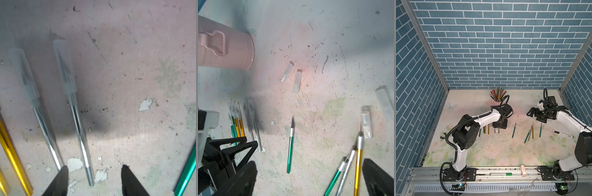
Operator: Is the lone green knife @ (290, 149) within a radius of 300 mm around the gripper fingertips? (yes/no)
Robot: Yes
Operator: Is the bare blades @ (360, 130) right of the gripper or left of it?
Robot: Right
Operator: Forward gap along the gripper's pointing direction between gripper tips and the bare blades @ (360, 130) in mm?
Robot: Approx. 77 mm
